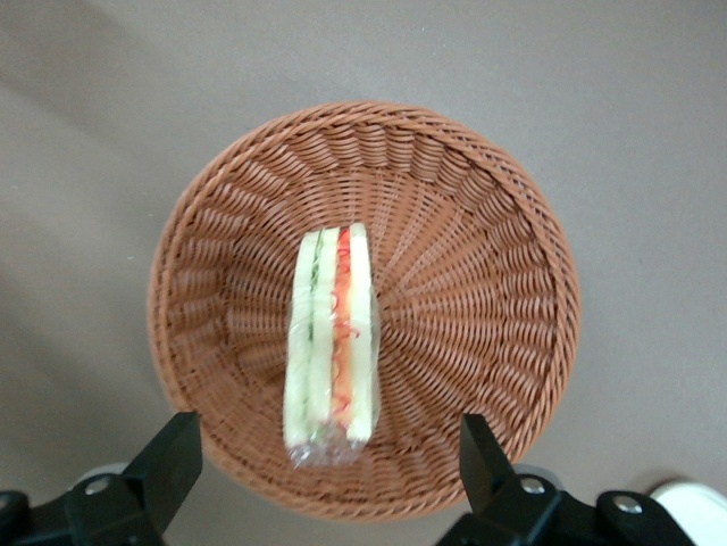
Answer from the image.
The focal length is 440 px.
Q: Would cropping away the right half of the photo leave the part of the round reddish-brown wicker basket at 477,286 in it?
A: No.
Q: To retreat from the round reddish-brown wicker basket at 477,286, should a gripper at the image's centre head right or left in the picture?
A: Left.
